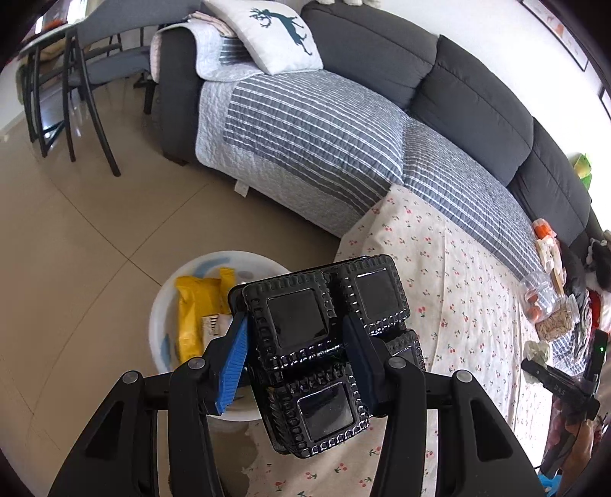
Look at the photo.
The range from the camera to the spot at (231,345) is 9 centimetres.
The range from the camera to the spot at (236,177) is 61 centimetres.
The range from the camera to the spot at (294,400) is 10 centimetres.
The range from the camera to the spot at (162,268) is 52 centimetres.
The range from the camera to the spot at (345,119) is 43 centimetres.
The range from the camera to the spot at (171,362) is 19 centimetres.
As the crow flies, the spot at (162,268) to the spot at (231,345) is 54 centimetres.
